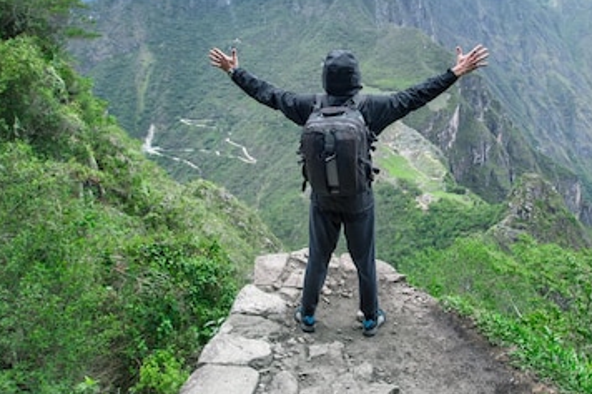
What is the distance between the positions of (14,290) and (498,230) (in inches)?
2009

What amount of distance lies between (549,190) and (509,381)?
7342cm

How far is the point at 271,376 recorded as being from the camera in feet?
15.0

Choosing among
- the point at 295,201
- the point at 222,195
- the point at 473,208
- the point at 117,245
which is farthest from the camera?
the point at 295,201

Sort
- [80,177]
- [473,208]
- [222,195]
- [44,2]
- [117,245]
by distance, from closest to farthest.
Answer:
[117,245], [80,177], [44,2], [222,195], [473,208]

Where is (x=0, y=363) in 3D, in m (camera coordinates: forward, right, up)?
(4.48, -2.38, -1.34)

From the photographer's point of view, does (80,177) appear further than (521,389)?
Yes

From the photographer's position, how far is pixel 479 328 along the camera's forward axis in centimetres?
553

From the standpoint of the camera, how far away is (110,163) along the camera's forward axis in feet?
45.6

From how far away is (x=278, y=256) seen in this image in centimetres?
721

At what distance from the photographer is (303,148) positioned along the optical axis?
4267 millimetres

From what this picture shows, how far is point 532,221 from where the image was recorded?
55.8 meters

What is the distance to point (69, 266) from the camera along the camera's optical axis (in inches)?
195

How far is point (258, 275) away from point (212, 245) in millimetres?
783

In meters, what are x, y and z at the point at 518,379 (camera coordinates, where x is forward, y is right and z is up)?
(4.47, 2.03, -1.66)

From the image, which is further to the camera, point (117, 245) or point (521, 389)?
point (117, 245)

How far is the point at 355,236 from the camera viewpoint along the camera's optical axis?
4.76 metres

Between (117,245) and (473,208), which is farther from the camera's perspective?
(473,208)

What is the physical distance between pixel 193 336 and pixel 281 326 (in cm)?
98

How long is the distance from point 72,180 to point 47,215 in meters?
4.93

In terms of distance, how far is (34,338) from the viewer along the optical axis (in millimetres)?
4419

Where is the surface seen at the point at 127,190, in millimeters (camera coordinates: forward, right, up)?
(12299, -3891, 185)

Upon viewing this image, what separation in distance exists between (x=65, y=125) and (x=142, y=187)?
7.21 feet
